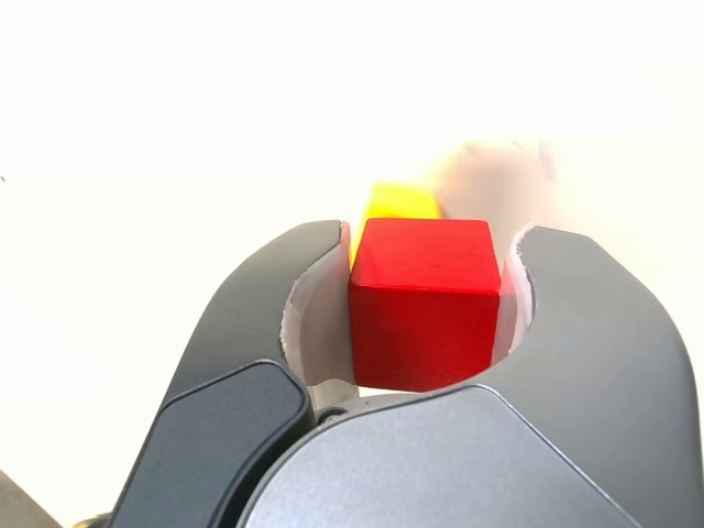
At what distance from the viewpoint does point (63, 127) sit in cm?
25.9

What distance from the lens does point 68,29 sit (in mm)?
231

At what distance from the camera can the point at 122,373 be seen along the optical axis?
35.9 cm

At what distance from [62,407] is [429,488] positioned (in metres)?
0.45

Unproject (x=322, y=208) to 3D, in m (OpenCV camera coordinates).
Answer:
(-0.016, -0.034, 0.260)

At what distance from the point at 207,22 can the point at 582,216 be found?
227mm

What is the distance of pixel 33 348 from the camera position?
1.186 ft

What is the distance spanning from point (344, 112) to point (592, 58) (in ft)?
0.40

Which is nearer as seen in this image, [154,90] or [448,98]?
[448,98]

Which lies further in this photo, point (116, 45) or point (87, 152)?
point (87, 152)

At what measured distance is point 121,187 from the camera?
0.897ft

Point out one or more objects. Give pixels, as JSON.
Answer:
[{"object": "small red cube", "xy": [425, 303]}]

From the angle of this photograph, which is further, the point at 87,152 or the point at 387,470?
the point at 87,152

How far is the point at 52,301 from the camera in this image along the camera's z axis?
33.2 cm

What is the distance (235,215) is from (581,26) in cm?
20.9

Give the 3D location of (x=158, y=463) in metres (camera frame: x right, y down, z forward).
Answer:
(-0.027, 0.029, 0.061)

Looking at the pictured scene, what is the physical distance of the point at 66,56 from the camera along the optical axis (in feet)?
0.78

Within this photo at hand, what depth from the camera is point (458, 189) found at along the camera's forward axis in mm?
242
